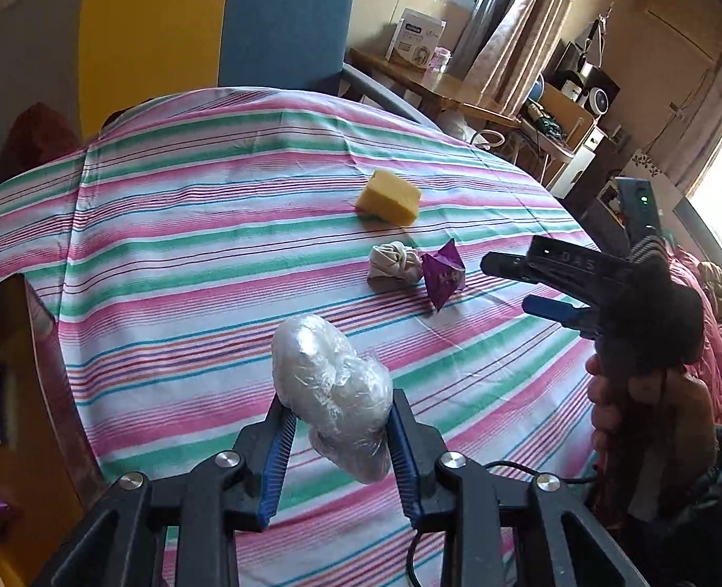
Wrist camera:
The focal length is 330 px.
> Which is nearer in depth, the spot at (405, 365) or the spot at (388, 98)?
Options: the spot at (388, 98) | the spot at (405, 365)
the spot at (405, 365)
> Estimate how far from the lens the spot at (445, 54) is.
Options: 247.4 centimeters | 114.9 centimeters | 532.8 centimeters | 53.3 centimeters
114.9 centimeters
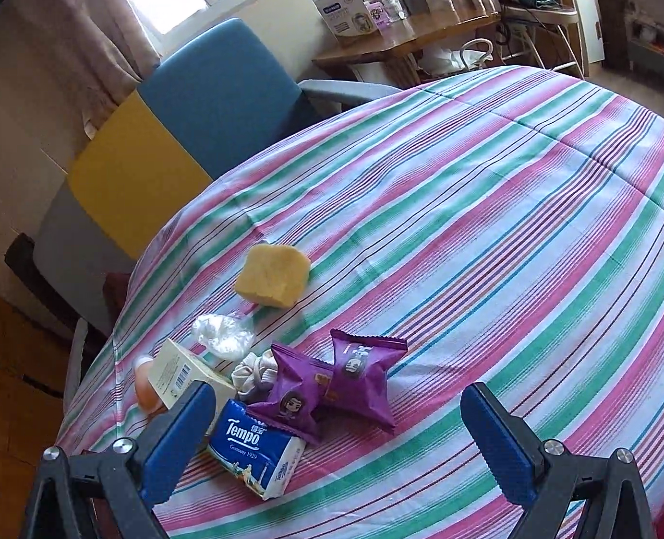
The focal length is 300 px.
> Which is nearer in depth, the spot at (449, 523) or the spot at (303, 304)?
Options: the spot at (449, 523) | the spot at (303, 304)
the spot at (449, 523)
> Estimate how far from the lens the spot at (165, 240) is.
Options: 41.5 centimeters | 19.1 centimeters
41.5 centimeters
